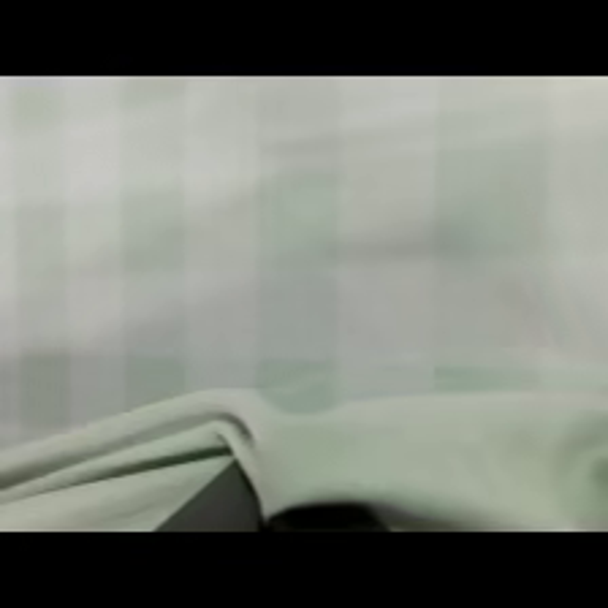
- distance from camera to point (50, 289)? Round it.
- 33 centimeters.
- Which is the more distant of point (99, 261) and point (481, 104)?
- Point (99, 261).
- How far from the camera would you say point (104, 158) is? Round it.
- 31 centimeters.
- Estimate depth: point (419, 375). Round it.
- 24 centimeters.
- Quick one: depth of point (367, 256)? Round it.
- 24 centimeters.
